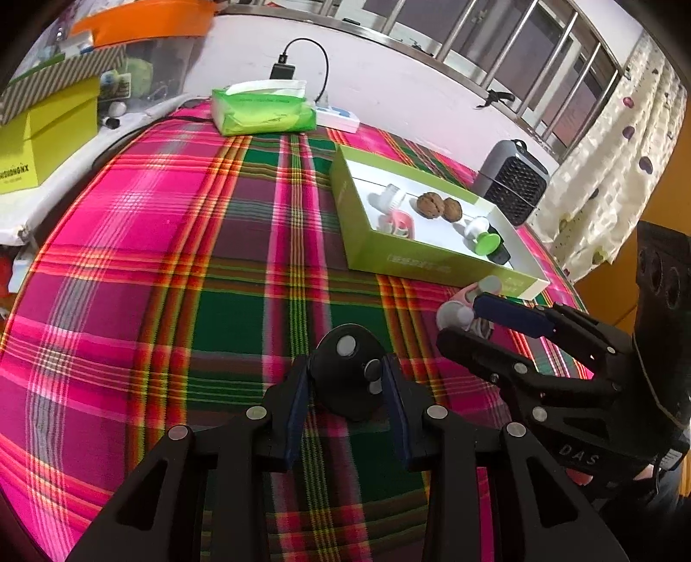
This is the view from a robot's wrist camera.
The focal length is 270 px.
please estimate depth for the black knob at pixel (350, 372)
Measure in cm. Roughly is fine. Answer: 12 cm
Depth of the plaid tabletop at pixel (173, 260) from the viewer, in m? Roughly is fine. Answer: 0.14 m
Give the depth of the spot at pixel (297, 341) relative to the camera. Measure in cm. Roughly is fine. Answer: 14 cm
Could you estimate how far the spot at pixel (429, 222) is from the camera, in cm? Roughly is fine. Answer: 27 cm
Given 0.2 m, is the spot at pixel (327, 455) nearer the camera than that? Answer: Yes
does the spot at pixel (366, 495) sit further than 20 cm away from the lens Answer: No
